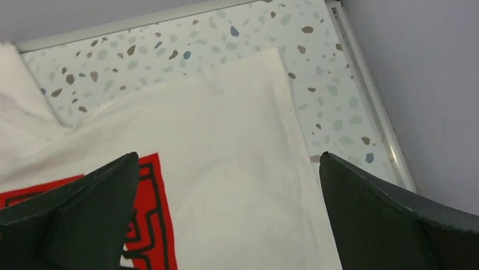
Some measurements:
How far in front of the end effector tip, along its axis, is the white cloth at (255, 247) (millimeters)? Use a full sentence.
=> Along the gripper's pointing direction, the white cloth at (255, 247) lies ahead of the fingertips by 61 mm.
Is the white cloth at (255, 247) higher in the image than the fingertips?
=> No.
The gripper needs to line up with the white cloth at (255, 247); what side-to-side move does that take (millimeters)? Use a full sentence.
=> The side offset from the fingertips to the white cloth at (255, 247) works out to 35 mm to the right.
